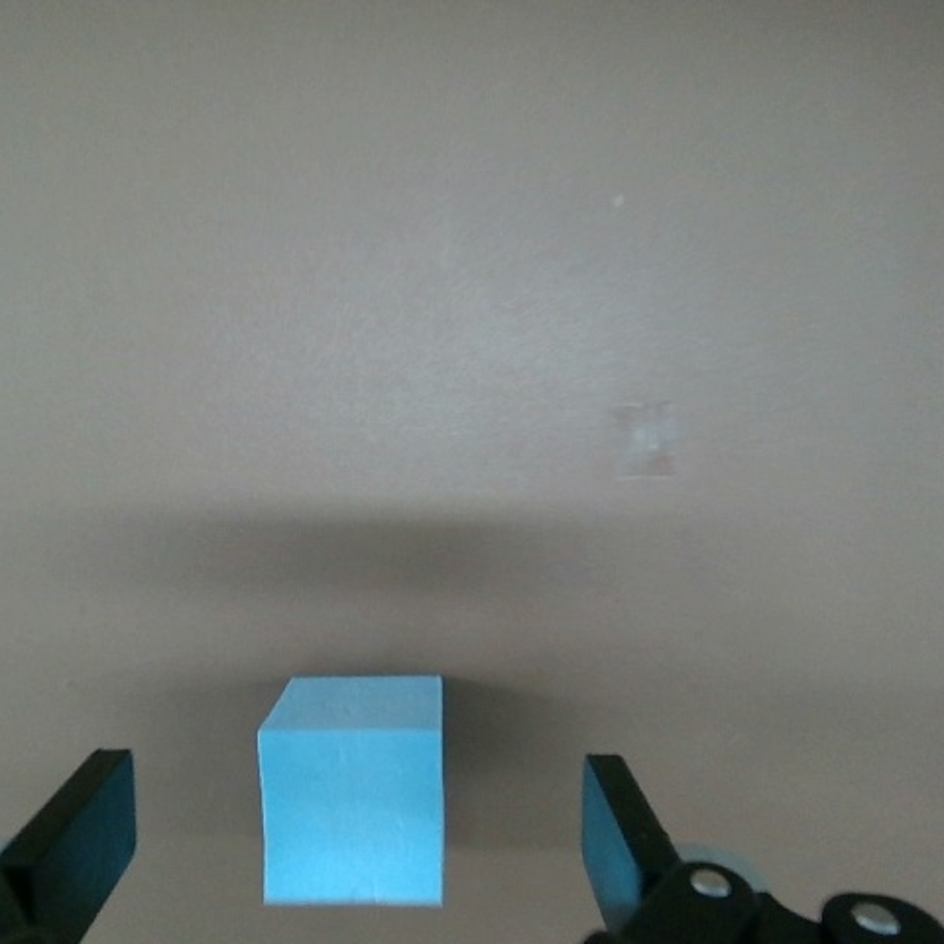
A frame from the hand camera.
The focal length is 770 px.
How far away from the viewer does the blue block seen at column 349, row 746 sit?
[1] 1001 millimetres
[2] 408 millimetres
[3] 639 millimetres
[4] 261 millimetres
=> [4]
Test: the blue block seen at column 349, row 746 width greater than 100 millimetres?
[1] No
[2] Yes
=> [1]
